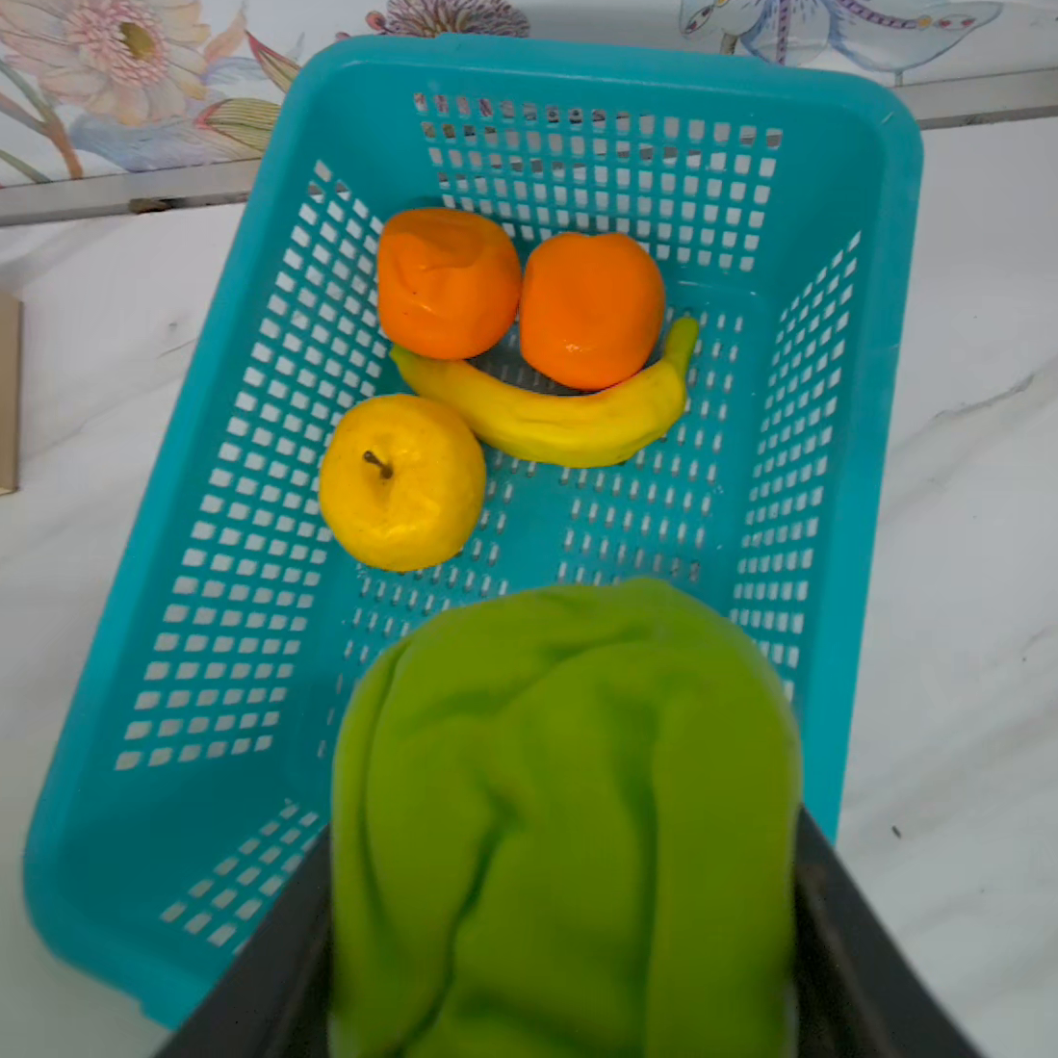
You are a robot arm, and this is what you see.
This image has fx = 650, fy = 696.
Would the apple need a longer hook than the green fruit located at [558, 810] to pull it in to the camera?

yes

Which border of the image, right or left, is farther from the basket located at [892, 309]?

left

